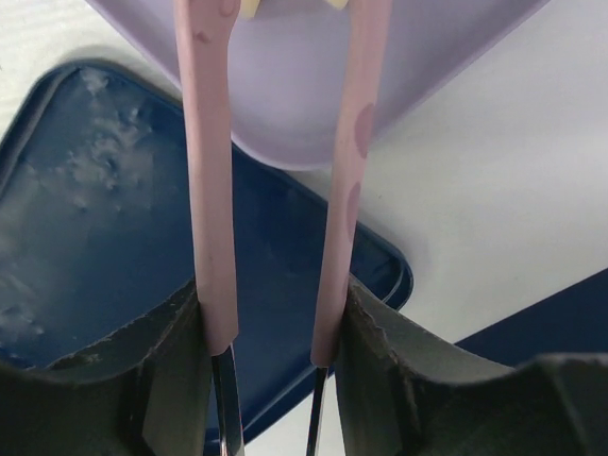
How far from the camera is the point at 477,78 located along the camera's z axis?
0.182 metres

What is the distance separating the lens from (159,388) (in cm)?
6.7

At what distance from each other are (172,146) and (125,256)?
6.0 cm

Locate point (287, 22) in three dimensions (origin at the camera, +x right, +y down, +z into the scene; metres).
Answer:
(-0.006, -0.072, 0.159)

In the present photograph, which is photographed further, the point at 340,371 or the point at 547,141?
the point at 547,141

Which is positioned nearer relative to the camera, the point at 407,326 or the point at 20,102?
the point at 407,326

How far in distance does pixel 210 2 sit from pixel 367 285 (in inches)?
6.56

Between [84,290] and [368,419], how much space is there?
176 millimetres

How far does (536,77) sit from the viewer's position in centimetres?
18.5

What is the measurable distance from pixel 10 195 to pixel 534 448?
0.203 metres

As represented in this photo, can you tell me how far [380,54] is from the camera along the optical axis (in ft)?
0.302

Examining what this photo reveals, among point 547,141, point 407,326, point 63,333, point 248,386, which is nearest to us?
point 407,326

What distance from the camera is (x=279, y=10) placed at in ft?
0.515

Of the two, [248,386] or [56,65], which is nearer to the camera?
[56,65]

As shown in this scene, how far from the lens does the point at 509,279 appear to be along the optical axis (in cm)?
24.4

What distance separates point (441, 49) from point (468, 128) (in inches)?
1.46

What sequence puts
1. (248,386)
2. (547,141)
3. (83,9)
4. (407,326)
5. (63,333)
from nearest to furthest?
(407,326), (83,9), (547,141), (63,333), (248,386)

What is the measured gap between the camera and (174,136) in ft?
0.584

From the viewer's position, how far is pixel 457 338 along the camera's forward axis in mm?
265

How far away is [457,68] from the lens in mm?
168

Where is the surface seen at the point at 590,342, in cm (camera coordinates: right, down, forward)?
(13.7, 5.5, 22.8)

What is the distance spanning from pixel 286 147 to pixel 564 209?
0.455 feet

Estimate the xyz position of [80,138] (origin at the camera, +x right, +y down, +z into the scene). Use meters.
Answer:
(-0.087, -0.035, 0.173)
